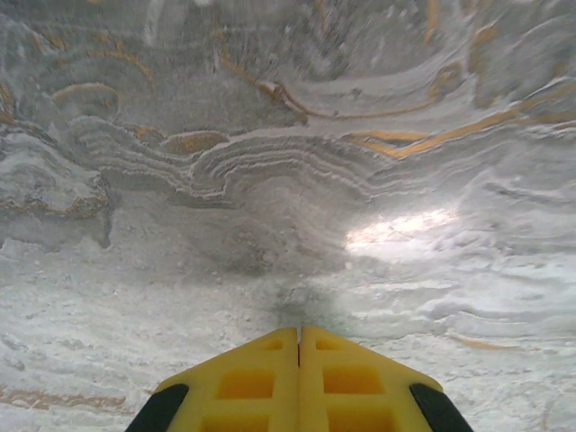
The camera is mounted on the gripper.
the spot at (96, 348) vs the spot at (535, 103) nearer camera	the spot at (535, 103)
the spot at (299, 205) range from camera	10.0cm
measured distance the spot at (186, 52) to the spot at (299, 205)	4.8cm
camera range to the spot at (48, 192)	9.7cm
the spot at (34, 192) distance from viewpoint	9.7cm
